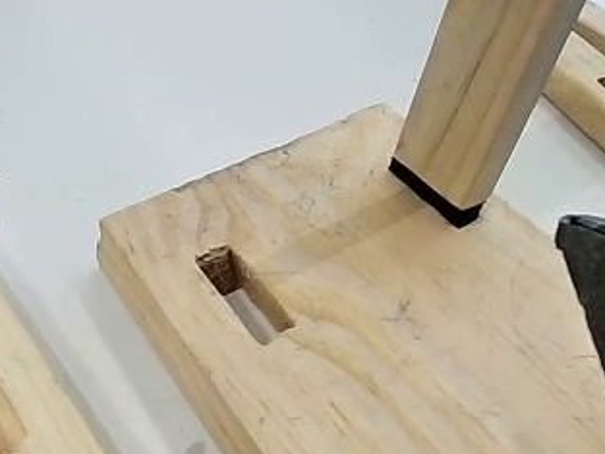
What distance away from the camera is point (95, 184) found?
23.5 centimetres

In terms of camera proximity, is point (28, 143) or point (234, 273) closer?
point (234, 273)

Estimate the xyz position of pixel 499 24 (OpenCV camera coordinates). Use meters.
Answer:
(0.060, -0.062, 0.179)

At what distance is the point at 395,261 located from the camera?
0.660ft

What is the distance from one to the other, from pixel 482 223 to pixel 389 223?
1.44 inches

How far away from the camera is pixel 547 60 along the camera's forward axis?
0.18 meters

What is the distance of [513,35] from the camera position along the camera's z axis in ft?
0.58

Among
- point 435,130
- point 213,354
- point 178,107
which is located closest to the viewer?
point 213,354

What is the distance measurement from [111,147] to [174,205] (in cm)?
6.6

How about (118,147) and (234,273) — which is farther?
(118,147)

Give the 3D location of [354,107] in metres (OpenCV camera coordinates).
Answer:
(0.026, -0.061, 0.296)

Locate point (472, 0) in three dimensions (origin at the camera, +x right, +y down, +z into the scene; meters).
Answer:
(0.053, -0.071, 0.182)

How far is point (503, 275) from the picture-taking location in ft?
0.67

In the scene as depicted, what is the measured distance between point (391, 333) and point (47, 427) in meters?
0.10

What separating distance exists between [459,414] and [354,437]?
3.2 centimetres

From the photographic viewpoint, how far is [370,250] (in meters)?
0.20

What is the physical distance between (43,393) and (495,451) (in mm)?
125

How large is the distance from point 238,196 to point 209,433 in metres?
0.08

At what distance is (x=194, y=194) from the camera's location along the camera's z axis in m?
0.21

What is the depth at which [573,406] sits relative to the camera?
177mm

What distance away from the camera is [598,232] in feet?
0.28

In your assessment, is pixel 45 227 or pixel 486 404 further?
pixel 45 227

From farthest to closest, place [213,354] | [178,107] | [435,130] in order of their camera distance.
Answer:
[178,107]
[435,130]
[213,354]
